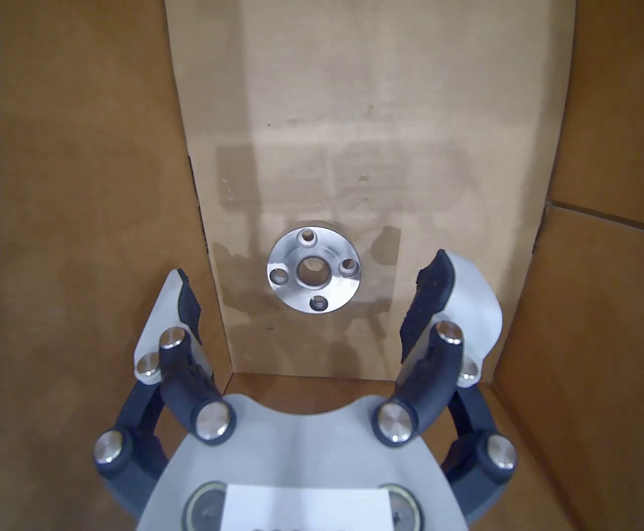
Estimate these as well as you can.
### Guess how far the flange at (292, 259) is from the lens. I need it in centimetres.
Roughly 14.3 cm.

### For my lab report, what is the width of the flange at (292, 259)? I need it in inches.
Roughly 2.2 in.

